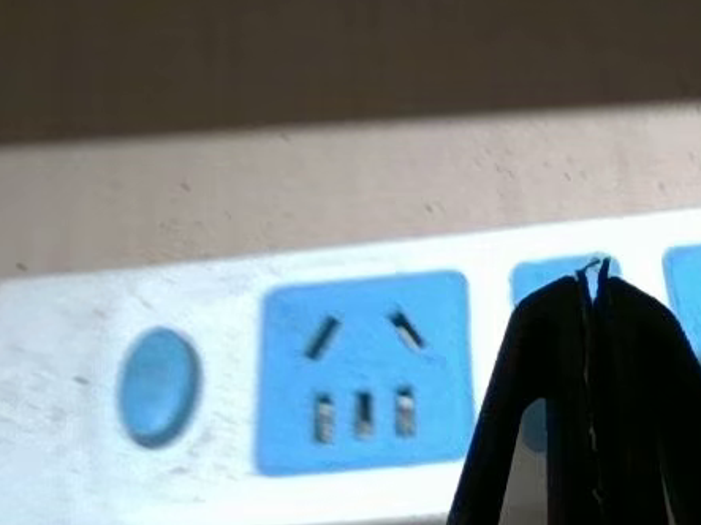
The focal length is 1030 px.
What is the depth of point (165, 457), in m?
0.15
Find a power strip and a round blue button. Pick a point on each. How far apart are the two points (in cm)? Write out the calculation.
Power strip: at (212, 416), depth: about 15.6 cm
Round blue button: at (162, 369), depth: about 15.8 cm
Gap across the image: about 1.1 cm
Depth gap = 15.8 - 15.6 = 0.2 cm
Total distance = sqrt(gap across the image^2 + depth gap^2) = sqrt(1.1^2 + 0.2^2) = 1.1 cm
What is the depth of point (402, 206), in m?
0.22
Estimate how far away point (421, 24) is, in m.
0.25
